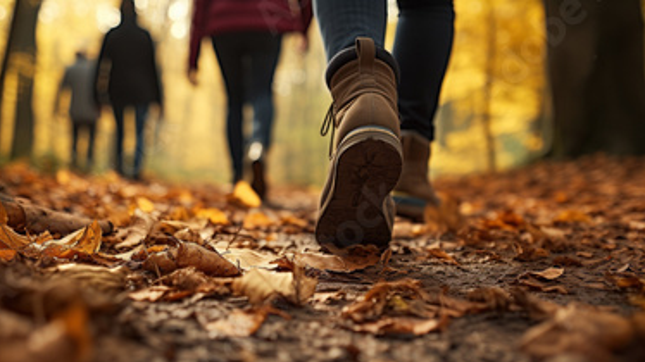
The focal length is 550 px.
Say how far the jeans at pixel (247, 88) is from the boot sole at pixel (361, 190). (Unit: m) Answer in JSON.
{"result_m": 1.166}
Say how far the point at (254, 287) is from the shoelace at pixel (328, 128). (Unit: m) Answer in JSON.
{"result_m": 0.357}
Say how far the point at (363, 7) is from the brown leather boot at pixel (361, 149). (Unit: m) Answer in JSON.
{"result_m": 0.228}
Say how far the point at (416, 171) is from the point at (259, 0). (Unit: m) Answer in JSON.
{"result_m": 0.896}
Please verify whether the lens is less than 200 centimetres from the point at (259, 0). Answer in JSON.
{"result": true}
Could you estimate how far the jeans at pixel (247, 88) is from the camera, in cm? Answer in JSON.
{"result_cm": 176.3}
